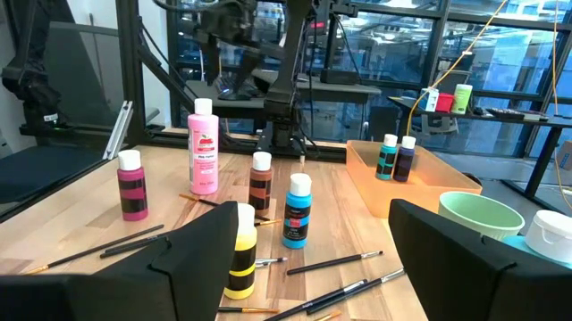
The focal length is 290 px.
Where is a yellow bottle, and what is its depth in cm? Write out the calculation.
Position in the image: (239, 289)
Edge pixels: (237, 298), (252, 207)
Span in the image = sqrt((252 - 237)^2 + (298 - 207)^2) = 92 px
True span: about 9.8 cm
Distance = focal length * true span / span in the image = 290 * 9.8 / 92 = 30.9 cm
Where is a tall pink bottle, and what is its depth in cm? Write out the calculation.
Position in the image: (203, 120)
Edge pixels: (203, 98), (203, 193)
Span in the image = 193 - 98 = 95 px
True span: about 16.3 cm
Distance = focal length * true span / span in the image = 290 * 16.3 / 95 = 49.8 cm
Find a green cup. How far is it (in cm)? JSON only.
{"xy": [469, 209], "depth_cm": 35.1}
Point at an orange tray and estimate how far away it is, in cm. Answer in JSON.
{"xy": [435, 178], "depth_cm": 60.4}
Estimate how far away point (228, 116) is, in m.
1.051
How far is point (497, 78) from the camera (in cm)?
347.7
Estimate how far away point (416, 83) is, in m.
3.549
